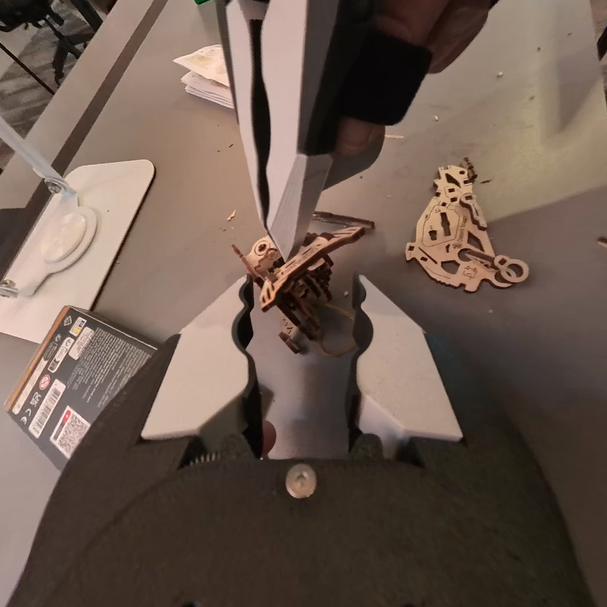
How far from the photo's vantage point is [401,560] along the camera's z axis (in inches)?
1.57

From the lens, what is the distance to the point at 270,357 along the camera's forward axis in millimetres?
178

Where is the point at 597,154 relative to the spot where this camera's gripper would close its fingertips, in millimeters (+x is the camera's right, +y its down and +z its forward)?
(182, -77, 6)

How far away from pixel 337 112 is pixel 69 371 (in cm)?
24.6

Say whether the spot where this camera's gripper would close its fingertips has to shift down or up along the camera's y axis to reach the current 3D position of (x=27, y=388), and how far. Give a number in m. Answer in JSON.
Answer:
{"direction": "down", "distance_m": 0.083}

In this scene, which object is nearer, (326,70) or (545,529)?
(545,529)

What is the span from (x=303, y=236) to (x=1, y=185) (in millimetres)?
587

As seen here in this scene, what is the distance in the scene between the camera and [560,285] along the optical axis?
5.56 inches

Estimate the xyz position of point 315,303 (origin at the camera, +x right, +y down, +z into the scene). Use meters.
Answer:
(0.008, 0.000, 0.178)

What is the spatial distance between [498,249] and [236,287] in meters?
0.158

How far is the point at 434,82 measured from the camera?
0.216 metres

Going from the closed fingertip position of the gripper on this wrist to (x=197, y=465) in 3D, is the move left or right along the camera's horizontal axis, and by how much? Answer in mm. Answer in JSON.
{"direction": "left", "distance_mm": 21}

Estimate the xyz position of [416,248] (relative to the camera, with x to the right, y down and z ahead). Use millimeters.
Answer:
(75, -37, 169)

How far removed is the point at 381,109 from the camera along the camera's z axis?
3.49 inches

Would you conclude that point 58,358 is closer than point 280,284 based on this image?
No

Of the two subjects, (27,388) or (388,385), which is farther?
(27,388)

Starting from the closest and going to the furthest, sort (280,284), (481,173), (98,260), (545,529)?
(545,529) < (280,284) < (481,173) < (98,260)

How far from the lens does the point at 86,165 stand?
1.146 feet

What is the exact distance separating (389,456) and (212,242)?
216 millimetres

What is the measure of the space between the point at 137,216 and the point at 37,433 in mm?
210

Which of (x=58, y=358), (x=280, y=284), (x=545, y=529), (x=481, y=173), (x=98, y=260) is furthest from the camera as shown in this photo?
(x=98, y=260)

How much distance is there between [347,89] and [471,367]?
0.143 metres

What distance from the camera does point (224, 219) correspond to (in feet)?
0.776

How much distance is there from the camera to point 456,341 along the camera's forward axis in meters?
0.147

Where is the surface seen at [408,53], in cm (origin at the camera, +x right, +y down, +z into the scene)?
(3.3, -7.7, 7.9)

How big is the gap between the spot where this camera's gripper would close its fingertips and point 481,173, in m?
0.146

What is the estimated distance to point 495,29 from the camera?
0.709ft
